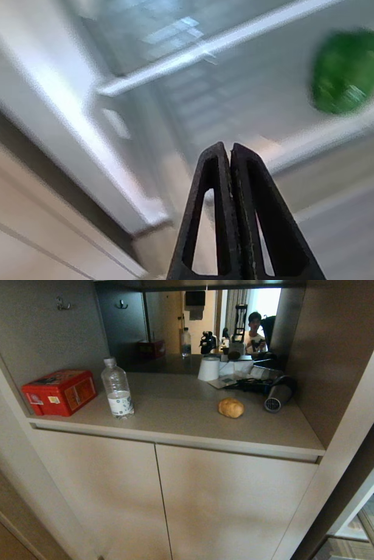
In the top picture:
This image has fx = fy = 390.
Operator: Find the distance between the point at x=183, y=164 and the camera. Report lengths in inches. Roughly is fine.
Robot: Looks like 17 inches.
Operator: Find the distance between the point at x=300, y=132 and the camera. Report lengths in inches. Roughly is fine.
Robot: Looks like 20 inches.
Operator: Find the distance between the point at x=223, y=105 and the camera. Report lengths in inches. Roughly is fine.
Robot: Looks like 20 inches.
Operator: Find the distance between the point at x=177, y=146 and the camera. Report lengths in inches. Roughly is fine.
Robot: Looks like 18 inches.
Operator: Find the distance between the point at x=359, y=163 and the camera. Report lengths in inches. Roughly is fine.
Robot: Looks like 20 inches.
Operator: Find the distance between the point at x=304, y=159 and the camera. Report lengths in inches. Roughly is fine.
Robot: Looks like 20 inches.
